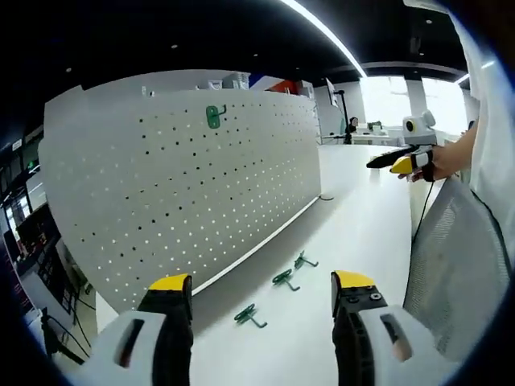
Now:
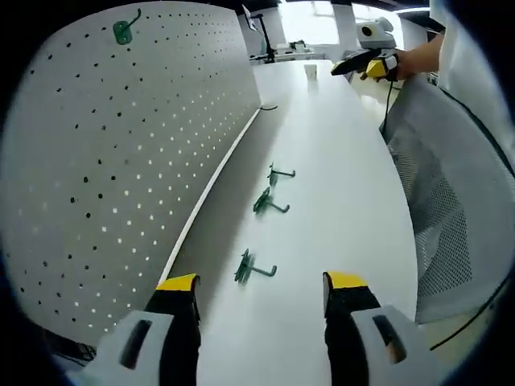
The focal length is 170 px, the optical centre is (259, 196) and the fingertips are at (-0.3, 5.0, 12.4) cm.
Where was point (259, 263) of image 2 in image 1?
[257, 316]
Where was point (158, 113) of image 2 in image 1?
[225, 176]
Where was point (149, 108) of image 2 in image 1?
[220, 170]
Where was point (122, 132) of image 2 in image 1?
[197, 182]
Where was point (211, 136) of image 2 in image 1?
[265, 213]
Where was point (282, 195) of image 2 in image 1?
[300, 277]
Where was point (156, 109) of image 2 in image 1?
[225, 173]
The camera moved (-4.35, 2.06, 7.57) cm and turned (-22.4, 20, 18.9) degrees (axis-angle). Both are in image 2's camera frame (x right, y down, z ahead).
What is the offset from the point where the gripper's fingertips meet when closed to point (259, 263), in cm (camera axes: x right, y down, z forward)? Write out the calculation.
Match in image 1: (257, 316)
Lens distortion: too large to triangulate
Estimated depth ≈ 20.4 cm
Right of the camera ≈ -0.1 cm
Down from the camera ≈ 8.5 cm
Offset = (right, down, depth) − fingertips = (-0.1, 8.5, 20.4) − (-0.3, 5.0, 12.4) = (0.2, 3.5, 8.0) cm
Between the fingers? no
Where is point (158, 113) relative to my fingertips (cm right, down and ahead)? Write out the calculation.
Match in image 1: (225, 176)
Lens distortion: too large to triangulate
Estimated depth ≈ 17.9 cm
Right of the camera ≈ -13.7 cm
Down from the camera ≈ -11.1 cm
Offset = (right, down, depth) − fingertips = (-13.7, -11.1, 17.9) − (-0.3, 5.0, 12.4) = (-13.4, -16.1, 5.5) cm
Between the fingers? no
